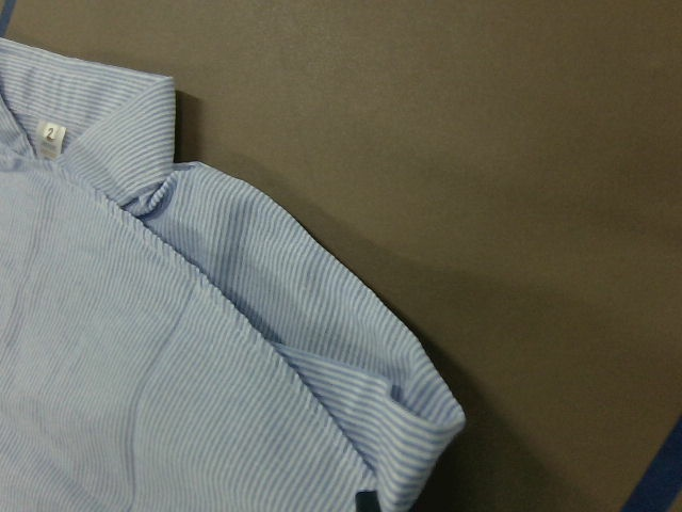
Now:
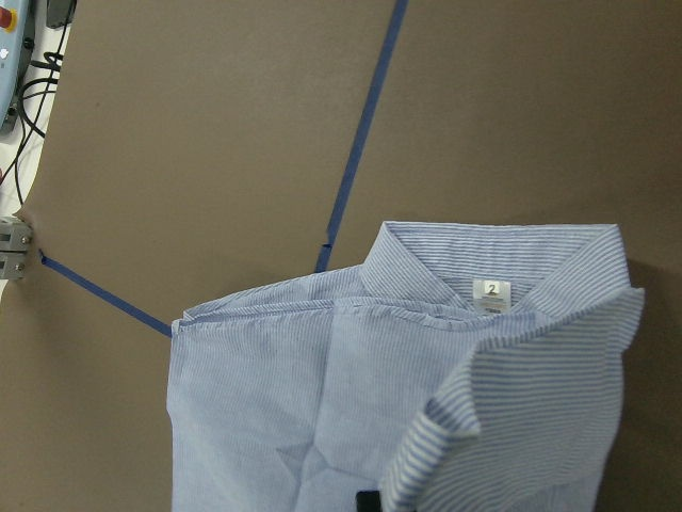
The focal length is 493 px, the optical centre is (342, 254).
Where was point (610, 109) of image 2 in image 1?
out of view
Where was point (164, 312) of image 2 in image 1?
out of view
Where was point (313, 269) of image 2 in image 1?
out of view
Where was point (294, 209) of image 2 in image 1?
out of view
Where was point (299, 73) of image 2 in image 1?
out of view
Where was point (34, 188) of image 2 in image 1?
out of view
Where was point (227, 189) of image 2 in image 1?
out of view
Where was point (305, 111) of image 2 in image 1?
out of view
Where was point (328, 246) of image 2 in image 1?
out of view
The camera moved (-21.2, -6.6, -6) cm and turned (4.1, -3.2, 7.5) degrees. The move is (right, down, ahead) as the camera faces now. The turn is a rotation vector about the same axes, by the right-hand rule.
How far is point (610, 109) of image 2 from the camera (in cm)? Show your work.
Same point in image 1: out of view, so can't triangulate
Estimated depth ≈ 29.9 cm
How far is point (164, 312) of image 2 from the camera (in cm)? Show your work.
Same point in image 1: out of view, so can't triangulate
Estimated depth ≈ 46.1 cm
